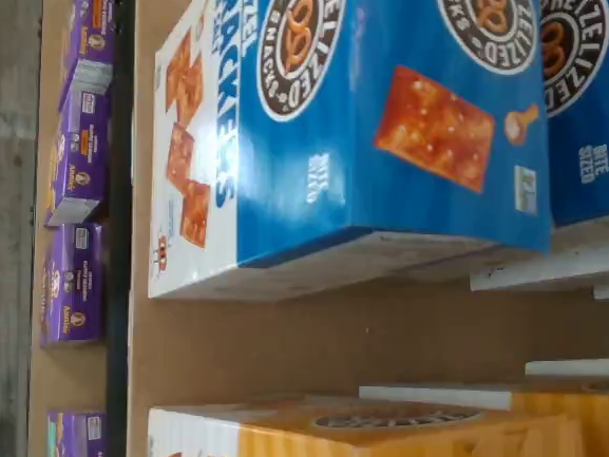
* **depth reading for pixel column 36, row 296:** 93.3 cm
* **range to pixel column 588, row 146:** 23.7 cm
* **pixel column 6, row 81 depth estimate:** 103.3 cm
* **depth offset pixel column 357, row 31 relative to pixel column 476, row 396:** -11.6 cm
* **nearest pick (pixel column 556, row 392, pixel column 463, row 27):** pixel column 463, row 27
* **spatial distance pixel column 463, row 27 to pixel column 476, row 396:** 17.5 cm
